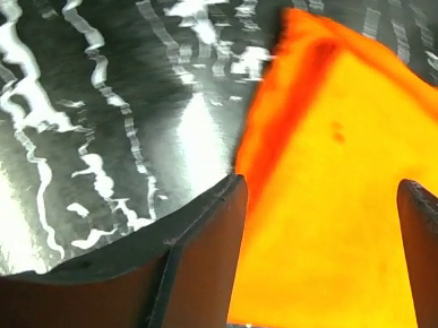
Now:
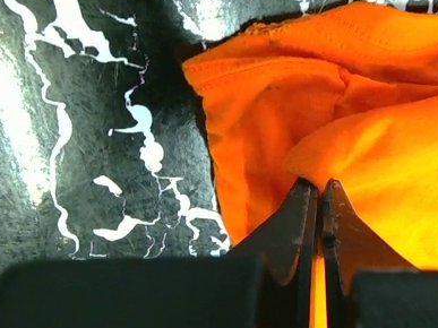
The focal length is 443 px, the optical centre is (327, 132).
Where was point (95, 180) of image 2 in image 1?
[69, 207]
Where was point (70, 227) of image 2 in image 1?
[56, 242]
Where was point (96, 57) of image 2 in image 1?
[58, 129]
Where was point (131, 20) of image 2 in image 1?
[80, 102]
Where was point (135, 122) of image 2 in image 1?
[89, 166]
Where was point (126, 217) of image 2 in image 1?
[93, 231]
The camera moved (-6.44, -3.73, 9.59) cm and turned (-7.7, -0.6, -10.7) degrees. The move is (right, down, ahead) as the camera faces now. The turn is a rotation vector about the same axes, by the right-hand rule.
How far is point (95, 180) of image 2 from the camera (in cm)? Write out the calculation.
In image 1: (69, 207)
Lens distortion: small
With the camera's turn undone = (69, 207) rotated by (7.7, 0.6, 10.7) degrees = (73, 99)
Disparity in y = 99 - 180 = -81 px
Pixels from centre = 99 - 132 = -33 px
Depth = (focal length * move down - pixels from centre * move ahead) / disparity = (443 * (-3.73) - (-33) * 9.59) / (-81) = (-1652.39 - (-316.47)) / (-81) = -1335.92 / (-81) = 16.5 cm
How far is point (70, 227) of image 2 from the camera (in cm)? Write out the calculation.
In image 1: (56, 242)
Lens distortion: small
With the camera's turn undone = (56, 242) rotated by (7.7, 0.6, 10.7) degrees = (57, 130)
Disparity in y = 130 - 227 = -97 px
Pixels from centre = 130 - 132 = -2 px
Depth = (focal length * move down - pixels from centre * move ahead) / disparity = (443 * (-3.73) - (-2) * 9.59) / (-97) = (-1652.39 - (-19.18)) / (-97) = -1633.21 / (-97) = 16.8 cm
